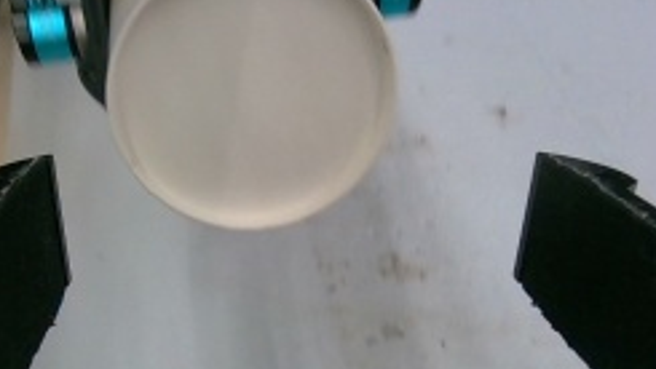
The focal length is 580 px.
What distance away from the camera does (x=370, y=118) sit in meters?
0.132

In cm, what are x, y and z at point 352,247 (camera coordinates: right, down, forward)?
(1.0, 2.9, 26.6)

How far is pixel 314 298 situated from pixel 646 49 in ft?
0.858

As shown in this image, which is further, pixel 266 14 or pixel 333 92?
pixel 333 92

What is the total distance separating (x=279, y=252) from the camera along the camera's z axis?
0.851ft

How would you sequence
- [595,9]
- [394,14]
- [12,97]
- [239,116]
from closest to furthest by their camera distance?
[239,116] → [394,14] → [12,97] → [595,9]

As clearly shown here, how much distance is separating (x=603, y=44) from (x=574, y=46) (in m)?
0.019

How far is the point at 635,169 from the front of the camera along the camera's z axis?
1.032ft

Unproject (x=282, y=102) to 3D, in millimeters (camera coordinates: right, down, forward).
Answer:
(-10, -18, 128)

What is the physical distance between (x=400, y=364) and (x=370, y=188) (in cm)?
8.8

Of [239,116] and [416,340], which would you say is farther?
[416,340]

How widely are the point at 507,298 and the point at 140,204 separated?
169 mm

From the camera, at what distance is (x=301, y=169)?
0.436 feet

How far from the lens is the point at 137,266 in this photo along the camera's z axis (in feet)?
0.806

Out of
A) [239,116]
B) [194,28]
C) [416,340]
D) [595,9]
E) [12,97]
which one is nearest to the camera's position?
[194,28]

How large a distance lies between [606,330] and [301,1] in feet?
0.239

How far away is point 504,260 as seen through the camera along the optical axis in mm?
271

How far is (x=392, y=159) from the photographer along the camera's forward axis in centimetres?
30.1

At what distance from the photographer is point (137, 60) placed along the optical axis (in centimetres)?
10.5

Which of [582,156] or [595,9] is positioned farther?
[595,9]

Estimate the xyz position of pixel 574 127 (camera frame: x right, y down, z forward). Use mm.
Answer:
(127, -30, 329)

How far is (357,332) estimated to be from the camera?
241 mm
